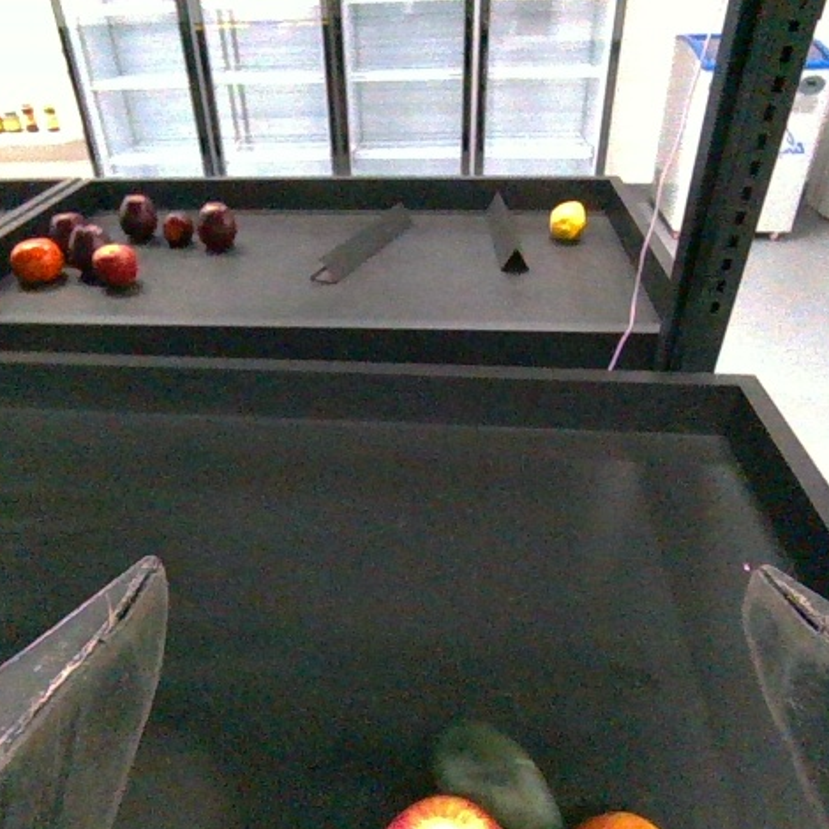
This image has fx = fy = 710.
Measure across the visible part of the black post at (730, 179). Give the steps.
Actual size ≈ 7.5 cm
Endpoints: (694, 169), (765, 190)
Size in the image = √((765 − 694)² + (190 − 169)²) = 74 px
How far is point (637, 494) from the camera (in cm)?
75.5
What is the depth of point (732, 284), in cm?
77.5
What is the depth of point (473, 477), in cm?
78.4
